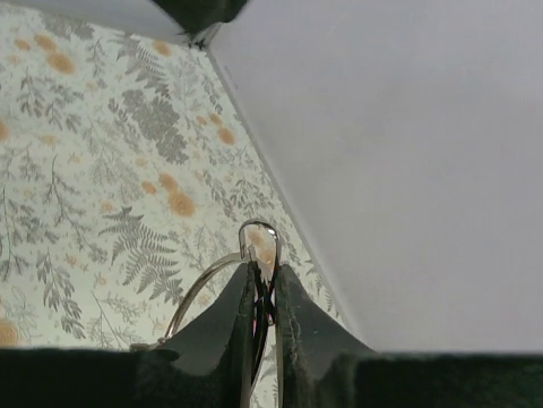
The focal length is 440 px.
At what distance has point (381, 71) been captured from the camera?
73.6 cm

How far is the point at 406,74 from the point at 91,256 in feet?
1.769

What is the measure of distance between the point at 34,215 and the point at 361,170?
1.669ft

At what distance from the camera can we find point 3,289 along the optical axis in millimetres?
443

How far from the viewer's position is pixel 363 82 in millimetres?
759

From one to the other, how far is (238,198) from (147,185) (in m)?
0.171

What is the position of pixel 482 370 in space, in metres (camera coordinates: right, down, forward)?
(0.016, 0.013, 0.033)

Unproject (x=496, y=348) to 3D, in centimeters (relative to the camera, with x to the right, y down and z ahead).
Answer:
(33.1, 21.3, 64.4)

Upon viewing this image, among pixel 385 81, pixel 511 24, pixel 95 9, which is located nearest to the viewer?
pixel 511 24

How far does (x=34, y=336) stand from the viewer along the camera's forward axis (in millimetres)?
439

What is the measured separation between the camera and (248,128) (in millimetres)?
906

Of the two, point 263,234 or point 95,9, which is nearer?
point 263,234

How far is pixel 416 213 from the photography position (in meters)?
0.710

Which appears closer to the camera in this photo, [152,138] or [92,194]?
[92,194]

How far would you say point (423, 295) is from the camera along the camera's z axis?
0.711m

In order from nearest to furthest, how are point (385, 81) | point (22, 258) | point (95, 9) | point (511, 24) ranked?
point (22, 258) → point (511, 24) → point (385, 81) → point (95, 9)

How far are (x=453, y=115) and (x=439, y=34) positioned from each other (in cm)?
12.3

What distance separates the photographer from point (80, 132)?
0.620 m

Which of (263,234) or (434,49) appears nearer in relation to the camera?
(434,49)

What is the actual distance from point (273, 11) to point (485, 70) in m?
0.431

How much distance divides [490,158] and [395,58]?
220 millimetres

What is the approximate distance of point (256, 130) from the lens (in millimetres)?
919

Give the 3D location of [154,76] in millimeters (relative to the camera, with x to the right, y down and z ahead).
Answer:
(-210, -228, 798)
